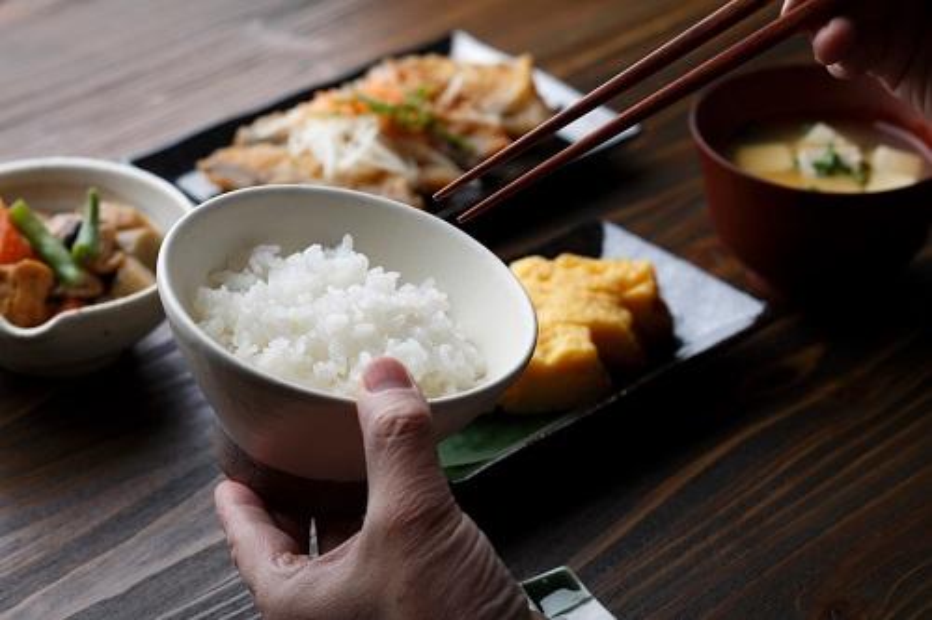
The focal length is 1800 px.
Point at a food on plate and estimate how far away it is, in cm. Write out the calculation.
Location: (388, 129)
Edges: (202, 170), (537, 95)
Apparent size = √((537 - 202)² + (170 - 95)²) = 343 px
Actual size ≈ 15.4 cm
Distance = focal length × actual size / apparent size = 1800 × 15.4 / 343 = 80.8 cm
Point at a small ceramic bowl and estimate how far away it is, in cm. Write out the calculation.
Location: (390, 246)
Edges: (166, 313), (535, 321)
Apparent size = √((535 - 166)² + (321 - 313)²) = 369 px
Actual size ≈ 11.6 cm
Distance = focal length × actual size / apparent size = 1800 × 11.6 / 369 = 56.6 cm
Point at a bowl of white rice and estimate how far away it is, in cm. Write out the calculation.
Location: (334, 317)
Edges: (163, 302), (535, 336)
Apparent size = √((535 - 163)² + (336 - 302)²) = 374 px
Actual size ≈ 11.6 cm
Distance = focal length × actual size / apparent size = 1800 × 11.6 / 374 = 55.8 cm
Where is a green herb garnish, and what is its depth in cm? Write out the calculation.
Location: (416, 118)
Edges: (358, 94), (472, 149)
Apparent size = √((472 - 358)² + (149 - 94)²) = 127 px
Actual size ≈ 5.7 cm
Distance = focal length × actual size / apparent size = 1800 × 5.7 / 127 = 80.8 cm
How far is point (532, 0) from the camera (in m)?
0.976
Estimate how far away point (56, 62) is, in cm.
89.5
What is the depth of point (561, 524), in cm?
64.1
